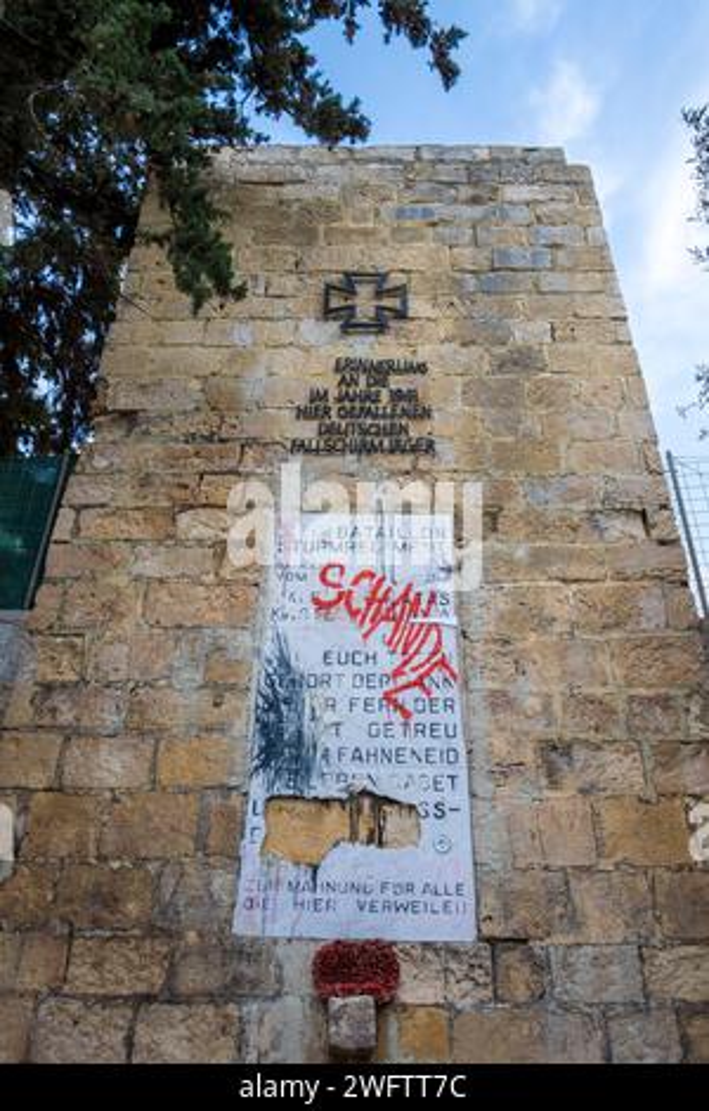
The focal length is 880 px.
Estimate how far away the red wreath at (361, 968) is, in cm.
270.5
